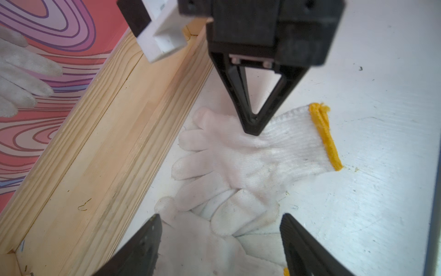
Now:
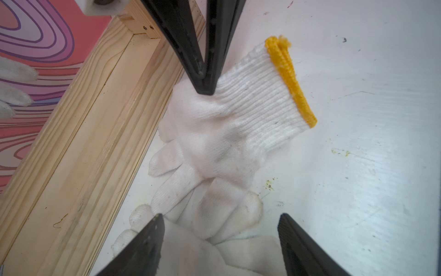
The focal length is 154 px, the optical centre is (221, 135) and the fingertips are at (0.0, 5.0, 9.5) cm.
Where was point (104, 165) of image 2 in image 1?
[136, 159]
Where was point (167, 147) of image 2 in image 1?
[196, 156]
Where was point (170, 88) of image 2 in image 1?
[195, 91]
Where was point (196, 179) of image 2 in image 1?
[223, 186]
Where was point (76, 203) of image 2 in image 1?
[110, 190]
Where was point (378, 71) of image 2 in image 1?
[388, 101]
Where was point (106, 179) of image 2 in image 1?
[136, 171]
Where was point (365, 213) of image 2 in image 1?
[368, 221]
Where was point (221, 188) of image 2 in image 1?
[245, 198]
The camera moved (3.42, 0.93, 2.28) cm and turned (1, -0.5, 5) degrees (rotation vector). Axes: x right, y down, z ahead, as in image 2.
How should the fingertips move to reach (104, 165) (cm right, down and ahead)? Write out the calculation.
Match in image 1: (136, 159)
Lens distortion: small
Without the rotation = (136, 159) rotated by (-1, 0.5, -5) degrees = (140, 169)
Parallax in x = 140 − 104 = 36 px
Pixels from centre = 140 − 221 = -81 px
Depth = (focal length × move right − pixels from centre × move ahead) / parallax = (154 × 3.42 − (-81) × 2.28) / 36 = (526.68 − (-184.68)) / 36 = 711.36 / 36 = 19.8 cm
Right of the camera ≈ -15.0 cm
Down from the camera ≈ 3.7 cm
Offset = (right, down, depth) − fingertips = (-15.0, 3.7, 19.8) − (0.0, 5.0, 9.5) = (-15.0, -1.3, 10.3) cm
Is that point where the fingertips would close? no
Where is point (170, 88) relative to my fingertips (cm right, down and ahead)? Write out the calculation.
Match in image 1: (195, 91)
Lens distortion: small
Without the rotation = (195, 91) rotated by (-1, 0.5, -5) degrees = (193, 96)
Parallax in x = 193 − 170 = 23 px
Pixels from centre = 193 − 221 = -28 px
Depth = (focal length × move right − pixels from centre × move ahead) / parallax = (154 × 3.42 − (-28) × 2.28) / 23 = (526.68 − (-63.84)) / 23 = 590.52 / 23 = 25.7 cm
Right of the camera ≈ -8.6 cm
Down from the camera ≈ -7.4 cm
Offset = (right, down, depth) − fingertips = (-8.6, -7.4, 25.7) − (0.0, 5.0, 9.5) = (-8.6, -12.4, 16.2) cm
Is that point where the fingertips would close? no
